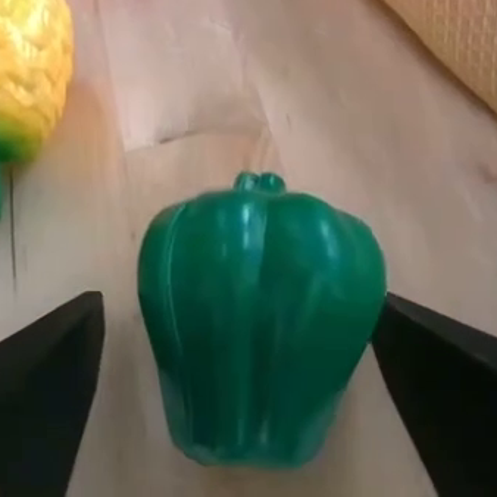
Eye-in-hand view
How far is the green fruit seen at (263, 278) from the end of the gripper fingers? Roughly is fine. about 3 cm
